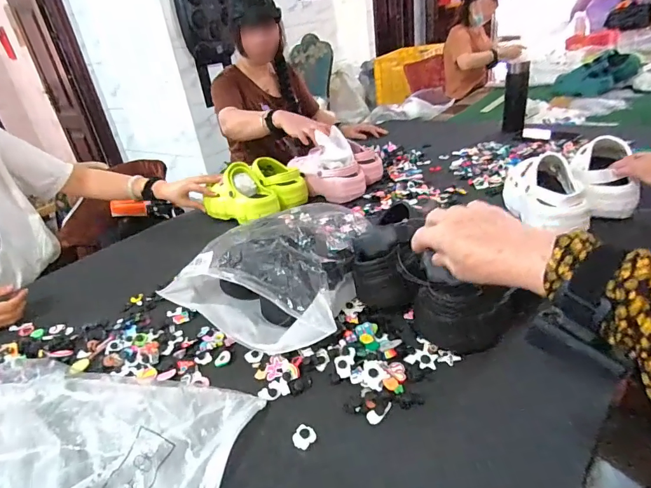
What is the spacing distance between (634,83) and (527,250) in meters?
2.43

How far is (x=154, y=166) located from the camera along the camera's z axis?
70.75 inches

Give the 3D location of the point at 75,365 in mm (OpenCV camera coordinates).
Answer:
(-385, 187, 579)

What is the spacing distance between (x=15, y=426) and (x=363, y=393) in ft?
1.36

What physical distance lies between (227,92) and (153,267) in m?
0.84

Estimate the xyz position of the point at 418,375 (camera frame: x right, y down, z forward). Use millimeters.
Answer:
(114, 166, 510)

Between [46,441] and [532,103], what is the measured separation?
1919 millimetres

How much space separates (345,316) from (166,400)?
278 mm

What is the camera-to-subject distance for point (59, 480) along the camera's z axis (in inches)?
16.15

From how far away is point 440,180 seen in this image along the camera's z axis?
1.10 meters

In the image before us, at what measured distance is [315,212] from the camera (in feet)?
2.59

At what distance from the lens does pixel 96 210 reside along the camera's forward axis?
1.67 metres

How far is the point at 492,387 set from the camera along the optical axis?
18.78 inches

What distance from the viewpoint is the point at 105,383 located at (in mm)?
536

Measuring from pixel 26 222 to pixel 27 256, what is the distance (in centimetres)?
8.6

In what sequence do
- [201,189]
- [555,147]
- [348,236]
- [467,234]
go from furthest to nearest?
[555,147], [201,189], [348,236], [467,234]

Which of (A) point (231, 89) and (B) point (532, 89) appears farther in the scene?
(B) point (532, 89)

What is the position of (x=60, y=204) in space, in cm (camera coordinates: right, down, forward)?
(-107.4, -16.1, 152.2)

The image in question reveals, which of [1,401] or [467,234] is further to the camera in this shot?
[1,401]

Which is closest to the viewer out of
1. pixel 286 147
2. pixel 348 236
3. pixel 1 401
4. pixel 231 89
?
pixel 1 401

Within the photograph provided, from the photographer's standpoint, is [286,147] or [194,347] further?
[286,147]

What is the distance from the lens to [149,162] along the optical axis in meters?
1.78

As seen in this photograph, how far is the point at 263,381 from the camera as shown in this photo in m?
0.53
